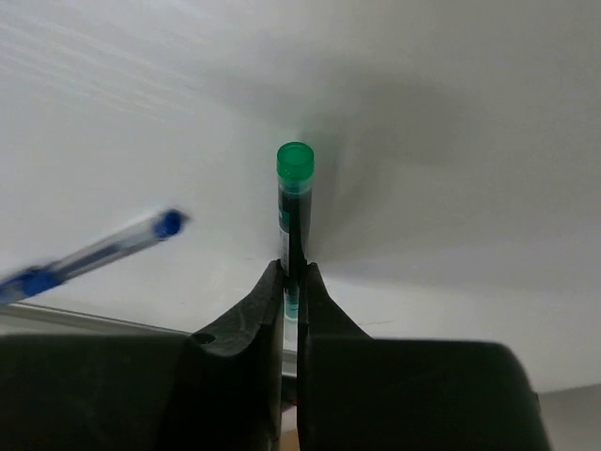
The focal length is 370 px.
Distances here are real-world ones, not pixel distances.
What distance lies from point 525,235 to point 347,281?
2.88 inches

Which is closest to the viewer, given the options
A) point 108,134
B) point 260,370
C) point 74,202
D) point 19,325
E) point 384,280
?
point 260,370

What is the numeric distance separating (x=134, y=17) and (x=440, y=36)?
62 mm

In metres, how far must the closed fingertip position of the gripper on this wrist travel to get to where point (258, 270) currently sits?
0.021

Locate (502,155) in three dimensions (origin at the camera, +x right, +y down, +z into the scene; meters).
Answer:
(0.052, -0.018, 0.098)

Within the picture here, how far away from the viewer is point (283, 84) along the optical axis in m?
0.084

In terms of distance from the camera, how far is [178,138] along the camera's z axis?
0.100 meters

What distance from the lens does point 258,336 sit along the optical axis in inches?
2.97

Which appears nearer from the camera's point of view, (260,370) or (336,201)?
(260,370)

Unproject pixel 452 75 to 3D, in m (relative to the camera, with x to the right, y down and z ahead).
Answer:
(0.031, -0.032, 0.080)

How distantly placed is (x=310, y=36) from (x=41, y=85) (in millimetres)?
67

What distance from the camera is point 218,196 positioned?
0.395 ft

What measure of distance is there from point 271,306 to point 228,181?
4.2cm

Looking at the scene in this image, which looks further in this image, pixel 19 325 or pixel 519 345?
pixel 19 325

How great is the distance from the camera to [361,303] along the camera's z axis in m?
0.187

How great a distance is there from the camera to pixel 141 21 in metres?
0.074

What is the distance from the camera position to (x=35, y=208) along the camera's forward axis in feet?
0.433

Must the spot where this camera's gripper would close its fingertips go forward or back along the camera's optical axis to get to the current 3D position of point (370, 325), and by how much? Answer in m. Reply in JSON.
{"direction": "forward", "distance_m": 0.064}

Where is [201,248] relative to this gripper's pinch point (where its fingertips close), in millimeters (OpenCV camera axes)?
(-38, -9, 1)

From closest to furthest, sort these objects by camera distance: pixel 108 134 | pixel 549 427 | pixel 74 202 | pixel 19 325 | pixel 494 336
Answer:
1. pixel 108 134
2. pixel 74 202
3. pixel 494 336
4. pixel 19 325
5. pixel 549 427

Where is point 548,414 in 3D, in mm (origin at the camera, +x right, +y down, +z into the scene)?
(249, 199, 378)

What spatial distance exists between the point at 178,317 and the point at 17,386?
200 mm

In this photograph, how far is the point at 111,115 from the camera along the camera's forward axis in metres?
0.095

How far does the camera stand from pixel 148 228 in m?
0.136

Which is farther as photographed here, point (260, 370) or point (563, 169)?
point (563, 169)

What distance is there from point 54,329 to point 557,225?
0.954 ft

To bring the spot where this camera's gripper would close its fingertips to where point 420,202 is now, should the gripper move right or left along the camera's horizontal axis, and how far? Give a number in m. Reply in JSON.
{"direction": "right", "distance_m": 0.041}
